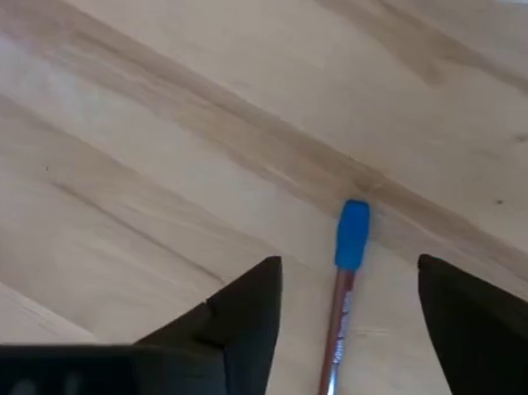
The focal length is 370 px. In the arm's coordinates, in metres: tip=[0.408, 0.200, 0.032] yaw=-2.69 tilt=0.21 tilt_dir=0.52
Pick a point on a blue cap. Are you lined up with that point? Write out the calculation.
Blue cap: at (354, 232)
Spot straight below the gripper: (358, 234)
Error right in the picture ≈ -0.002 m
Error up in the picture ≈ 0.000 m
Picture right, in the arm's axes = (cos(yaw), sin(yaw)) = (cos(-2.69), sin(-2.69)) = (-0.900, -0.436)
Picture up, in the arm's axes = (-sin(yaw), cos(yaw)) = (0.436, -0.900)
Move = error right * picture right + error up * picture up = -0.002 * (-0.900, -0.436) + 0.000 * (0.436, -0.900) = (0.002, 0.001) m
New position = tip + move = (0.408, 0.200) + (0.002, 0.001) = (0.410, 0.201) m
Distance to move = sqrt(0.002^2 + 0.001^2) = 0.002 m
Lined up (within 0.02 m)? 0.002 < 0.02, so yes
